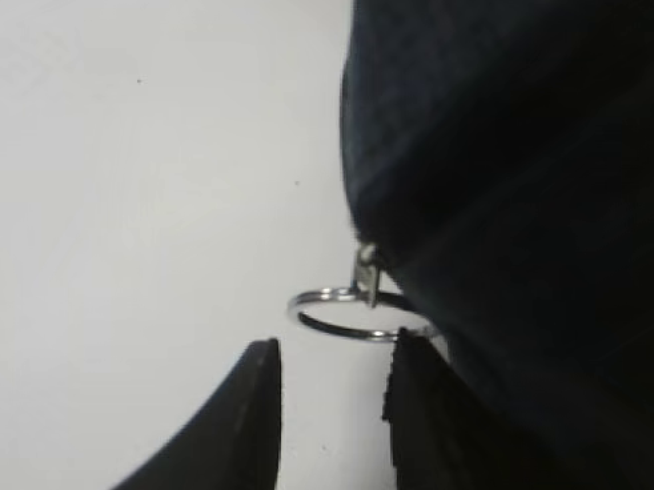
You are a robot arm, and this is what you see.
Estimate how far from the lens pixel (139, 201) is.
(a) 23 cm
(b) 44 cm
(a)
Estimate the distance between the camera and pixel (303, 227).
(a) 13 cm
(b) 36 cm
(c) 21 cm
(c)
How far does pixel (41, 477) lie from the point of view of this shot?
(a) 10 cm
(b) 20 cm
(b)
Is pixel (244, 109) in excess of 40 cm from the lens?
(a) No
(b) Yes
(a)
Estimate the distance between the camera and pixel (244, 253).
(a) 47 cm
(b) 103 cm
(c) 21 cm
(d) 227 cm
(c)
What's the distance from my viewpoint to pixel (390, 330)?
(a) 29 cm
(b) 13 cm
(c) 20 cm
(c)
